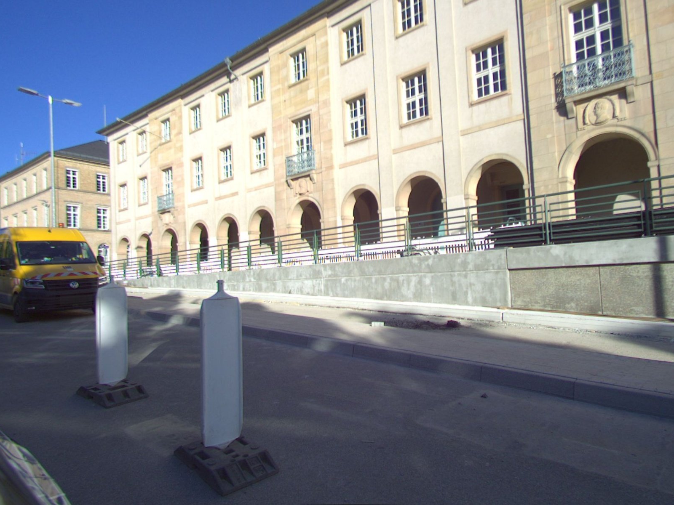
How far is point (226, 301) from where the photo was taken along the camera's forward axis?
17.3 m

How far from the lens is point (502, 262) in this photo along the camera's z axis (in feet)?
34.1

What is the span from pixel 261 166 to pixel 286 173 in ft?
8.39

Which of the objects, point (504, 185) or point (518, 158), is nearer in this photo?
point (518, 158)

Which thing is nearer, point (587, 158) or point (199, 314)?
point (199, 314)

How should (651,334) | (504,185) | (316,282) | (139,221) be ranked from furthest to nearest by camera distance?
1. (139,221)
2. (504,185)
3. (316,282)
4. (651,334)

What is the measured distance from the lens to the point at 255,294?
16.4 metres

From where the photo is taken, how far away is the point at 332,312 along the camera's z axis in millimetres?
12594

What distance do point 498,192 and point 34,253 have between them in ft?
57.5

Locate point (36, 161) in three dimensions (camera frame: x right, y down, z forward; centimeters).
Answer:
(-3216, -949, 4665)

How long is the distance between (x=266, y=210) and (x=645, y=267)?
19.5m

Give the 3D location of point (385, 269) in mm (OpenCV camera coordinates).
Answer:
(1510, 514, 12911)

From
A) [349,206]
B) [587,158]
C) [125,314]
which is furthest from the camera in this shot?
[349,206]

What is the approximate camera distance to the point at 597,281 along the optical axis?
904 centimetres

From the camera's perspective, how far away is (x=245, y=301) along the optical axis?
16.7 m

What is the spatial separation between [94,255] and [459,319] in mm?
10571

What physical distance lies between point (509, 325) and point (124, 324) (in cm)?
890

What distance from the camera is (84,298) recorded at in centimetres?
1123

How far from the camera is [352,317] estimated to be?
1144 centimetres

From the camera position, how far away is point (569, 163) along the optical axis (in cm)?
1391

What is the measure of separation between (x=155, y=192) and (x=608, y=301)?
1238 inches

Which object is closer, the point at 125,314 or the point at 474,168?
the point at 125,314

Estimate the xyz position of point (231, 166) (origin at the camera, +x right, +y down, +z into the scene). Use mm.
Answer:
(-6707, -5318, 27162)
